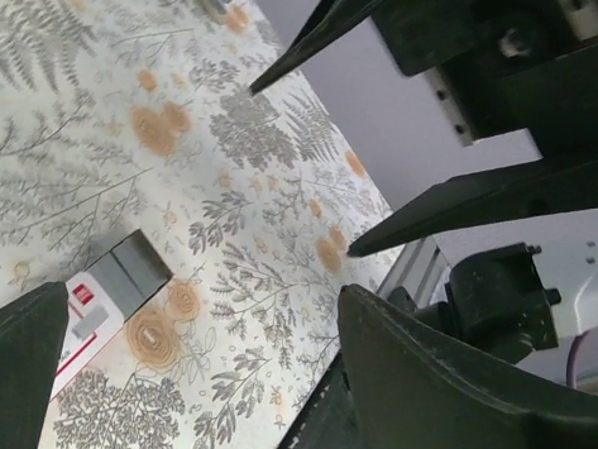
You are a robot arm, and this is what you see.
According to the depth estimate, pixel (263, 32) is 0.705 metres from the camera.
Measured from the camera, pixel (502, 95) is 0.264 metres away.
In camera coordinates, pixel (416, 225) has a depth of 0.250 metres.
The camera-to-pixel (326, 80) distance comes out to 0.796 metres.
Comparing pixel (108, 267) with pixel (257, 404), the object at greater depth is pixel (257, 404).
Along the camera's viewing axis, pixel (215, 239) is 0.412 metres out.
